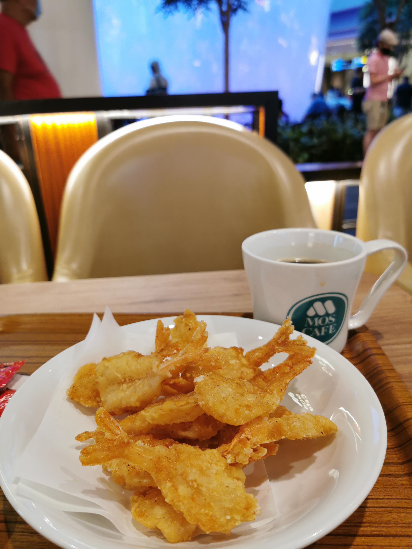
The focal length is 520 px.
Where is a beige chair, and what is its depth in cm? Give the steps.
Position in the image: (174, 199)
Opposite edges: (60, 225), (297, 173)
Span in pixels = √((297 - 60)² + (225 - 173)²) = 243 px
Real span ≈ 41.0 cm
Depth = focal length · real span / span in pixels = 520 · 41.0 / 243 = 87.7 cm
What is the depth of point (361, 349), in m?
0.518
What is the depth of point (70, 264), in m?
0.813
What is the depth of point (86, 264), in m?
0.826
